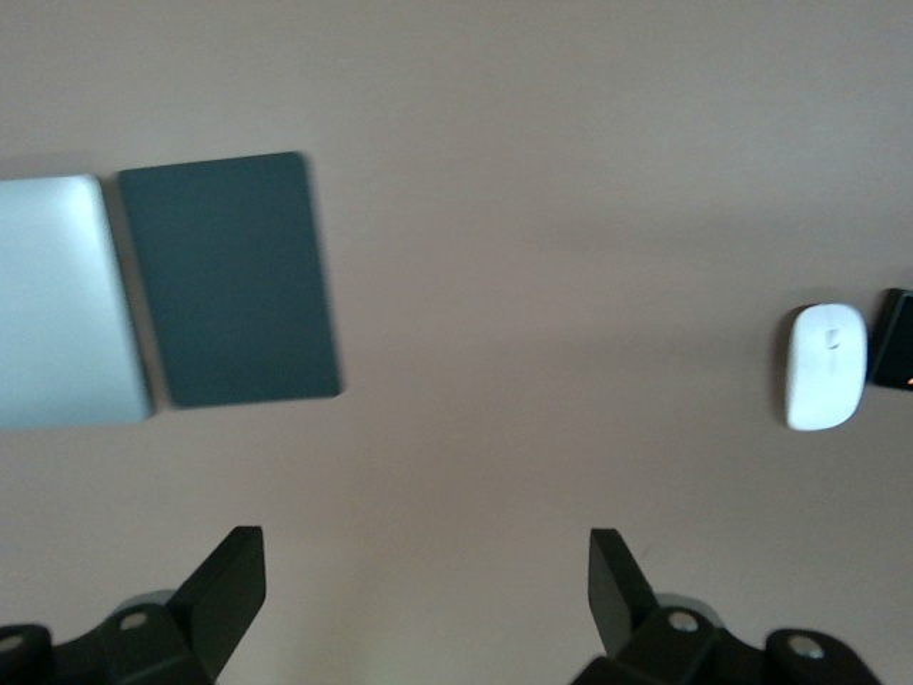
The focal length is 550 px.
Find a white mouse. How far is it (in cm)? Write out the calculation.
Position in the image: (829, 343)
Edges: (826, 304), (826, 427)
Span in pixels = 427 - 304 = 123 px
Actual span ≈ 10.8 cm
Depth = focal length × actual span / span in pixels = 550 × 10.8 / 123 = 48.3 cm
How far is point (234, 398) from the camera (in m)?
0.490
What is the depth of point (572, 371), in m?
0.482
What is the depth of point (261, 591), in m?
0.153
